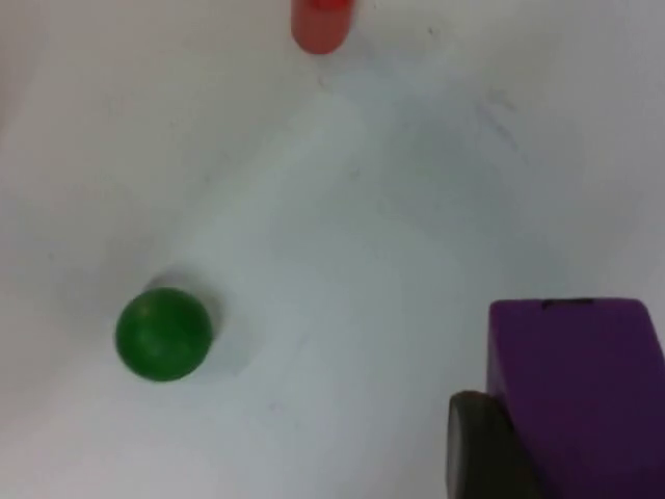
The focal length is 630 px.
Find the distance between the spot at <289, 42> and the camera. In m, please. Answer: Around 0.32 m.
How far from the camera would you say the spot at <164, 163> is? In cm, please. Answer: Around 32 cm.
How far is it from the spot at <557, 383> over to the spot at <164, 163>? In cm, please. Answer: Around 25 cm.
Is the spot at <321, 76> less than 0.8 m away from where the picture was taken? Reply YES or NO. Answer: YES.
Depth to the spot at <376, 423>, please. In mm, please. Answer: Around 331 mm.
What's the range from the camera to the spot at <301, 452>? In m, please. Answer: Around 0.33 m.
